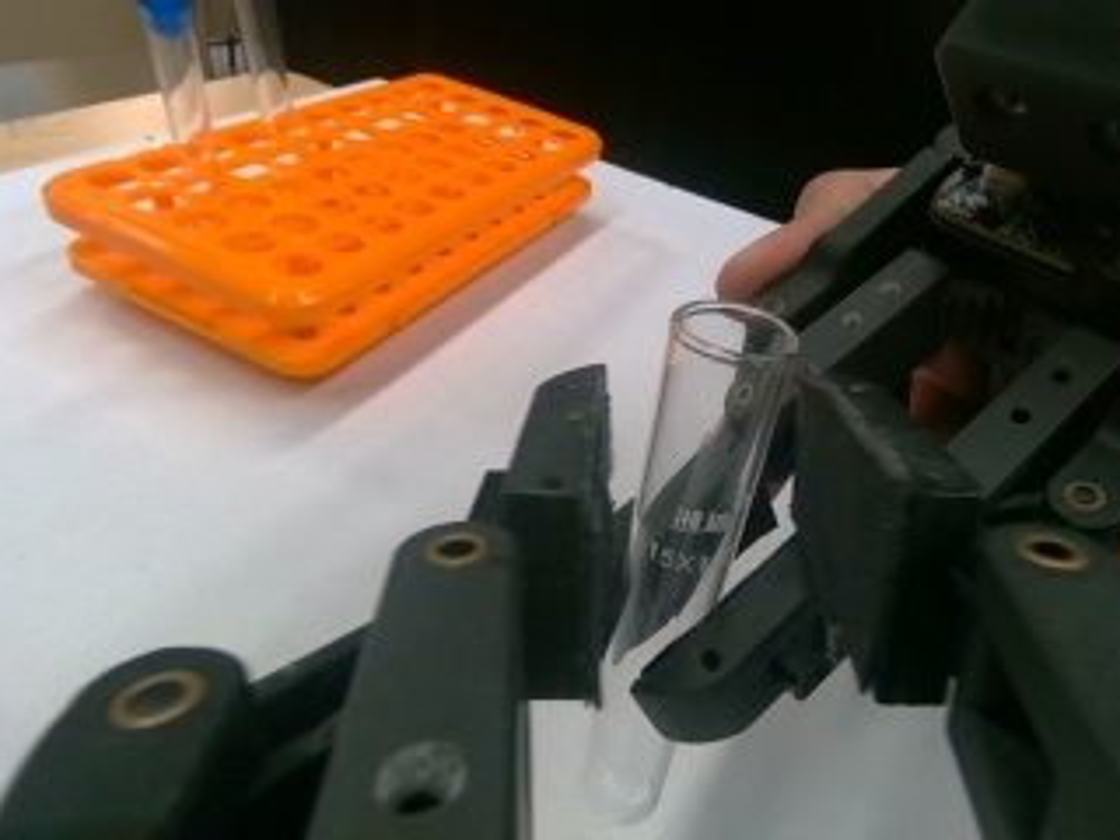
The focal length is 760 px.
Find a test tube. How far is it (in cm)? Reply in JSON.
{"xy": [733, 348], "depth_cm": 9.6}
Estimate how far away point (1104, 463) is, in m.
0.108
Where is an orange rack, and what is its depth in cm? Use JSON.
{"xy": [288, 236], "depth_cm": 28.1}
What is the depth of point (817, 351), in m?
0.139
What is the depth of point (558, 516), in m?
0.075
